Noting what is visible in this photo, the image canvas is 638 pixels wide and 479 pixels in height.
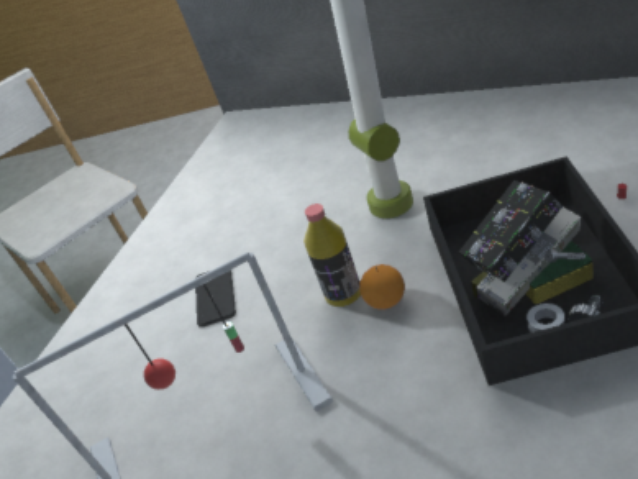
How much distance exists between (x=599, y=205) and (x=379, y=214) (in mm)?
408

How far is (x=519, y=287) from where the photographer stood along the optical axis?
99.2cm

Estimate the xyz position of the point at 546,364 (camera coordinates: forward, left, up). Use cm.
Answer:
(92.9, -31.7, -17.4)

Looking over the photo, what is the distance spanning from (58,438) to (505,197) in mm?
803

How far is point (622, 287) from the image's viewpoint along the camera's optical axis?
1.009 metres

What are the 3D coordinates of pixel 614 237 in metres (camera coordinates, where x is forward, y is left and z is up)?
(1.016, -0.448, 0.004)

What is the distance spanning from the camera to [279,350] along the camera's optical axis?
1.100m

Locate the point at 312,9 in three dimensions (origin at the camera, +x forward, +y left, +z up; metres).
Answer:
(1.599, 0.013, 0.528)

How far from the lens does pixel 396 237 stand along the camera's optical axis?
126.0 centimetres

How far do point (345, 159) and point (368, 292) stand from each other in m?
0.503

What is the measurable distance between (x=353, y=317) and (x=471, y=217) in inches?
11.63

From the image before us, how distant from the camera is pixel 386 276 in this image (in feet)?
3.556

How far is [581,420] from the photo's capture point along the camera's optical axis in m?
0.861

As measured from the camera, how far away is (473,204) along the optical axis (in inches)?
47.76

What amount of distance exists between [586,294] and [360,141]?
46.9 centimetres

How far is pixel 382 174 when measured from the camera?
1264 mm

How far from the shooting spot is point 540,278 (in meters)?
1.017
